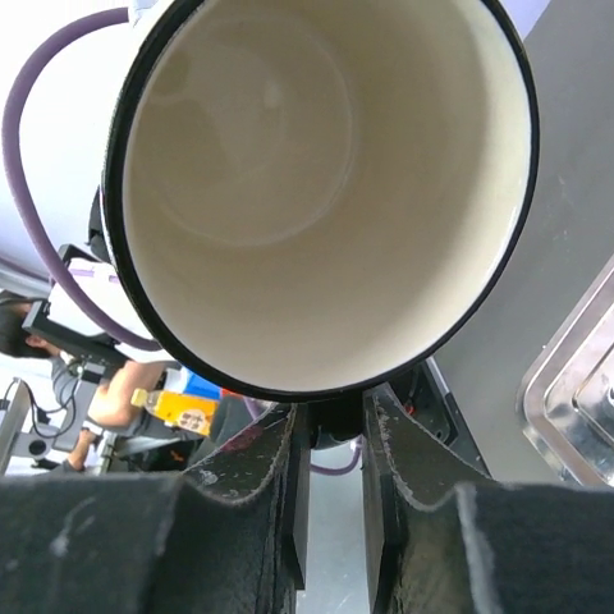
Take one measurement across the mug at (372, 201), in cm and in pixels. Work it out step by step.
Actual span: about 8.7 cm
Edges: (102, 201), (530, 201)
Span in pixels = 530 - 102 = 428 px
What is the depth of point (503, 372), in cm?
45.7
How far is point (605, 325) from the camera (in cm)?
37.7
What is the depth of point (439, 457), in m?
0.084
